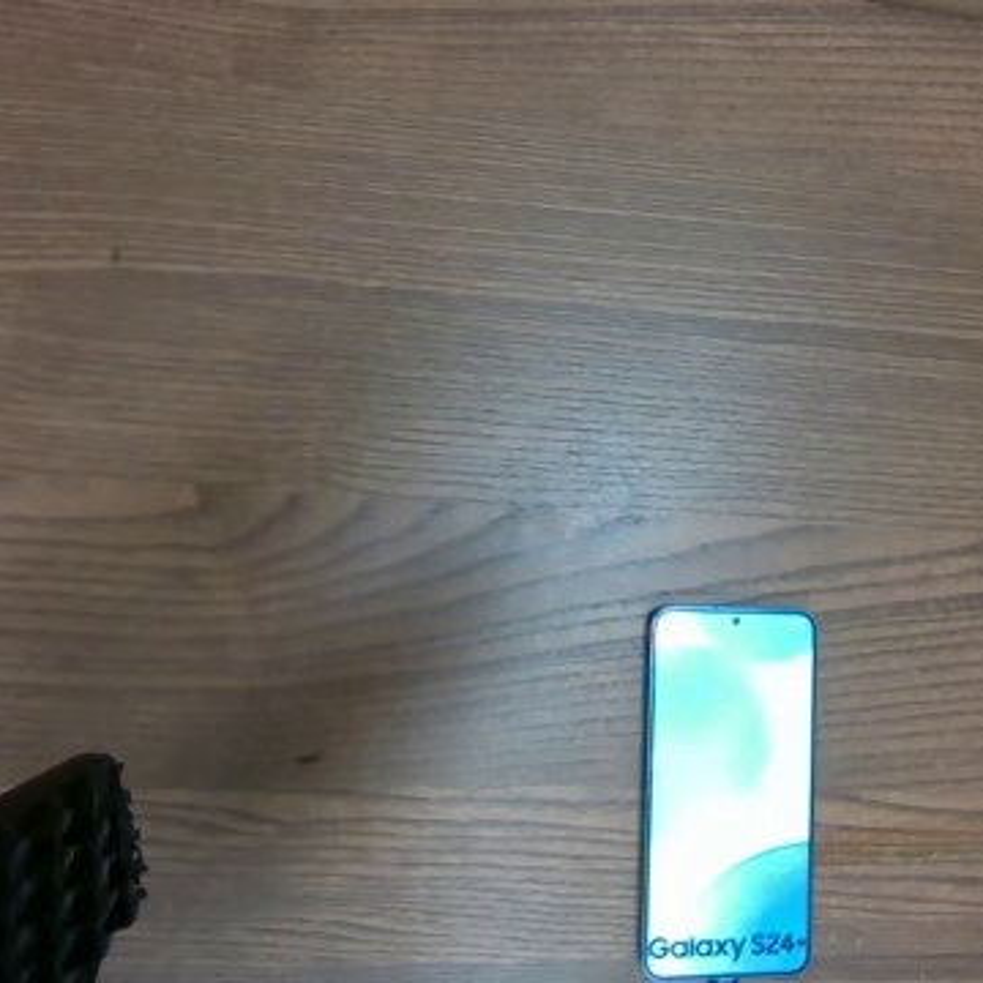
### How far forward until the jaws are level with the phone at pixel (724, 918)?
approximately 18.8 cm

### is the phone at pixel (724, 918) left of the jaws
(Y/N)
N

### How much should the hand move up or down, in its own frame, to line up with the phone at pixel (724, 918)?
down 25.6 cm

